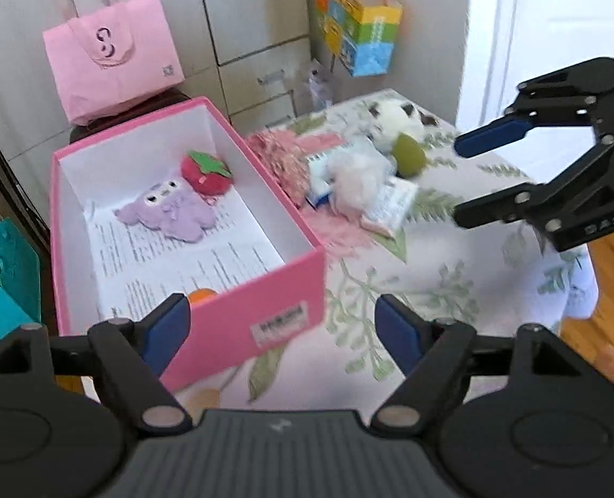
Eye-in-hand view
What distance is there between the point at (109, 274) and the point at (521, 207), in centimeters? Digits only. 40.4
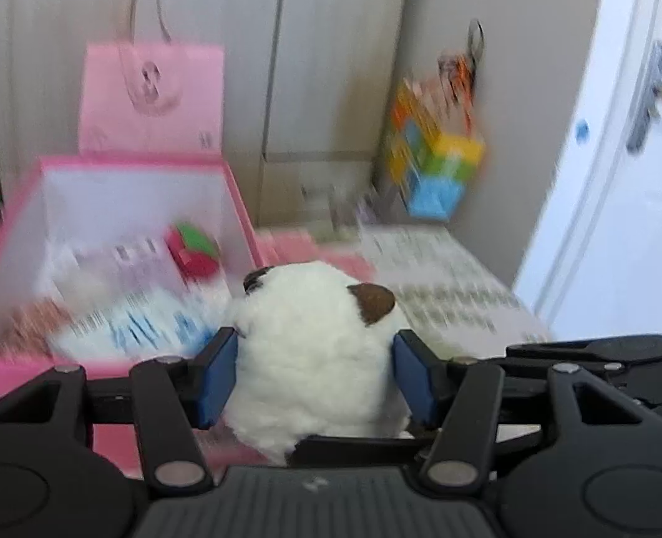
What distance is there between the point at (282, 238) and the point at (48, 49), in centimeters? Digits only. 76.5
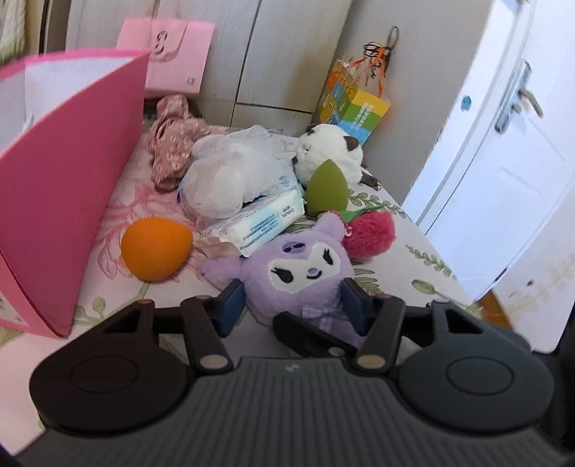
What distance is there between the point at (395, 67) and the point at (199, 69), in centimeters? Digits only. 57.7
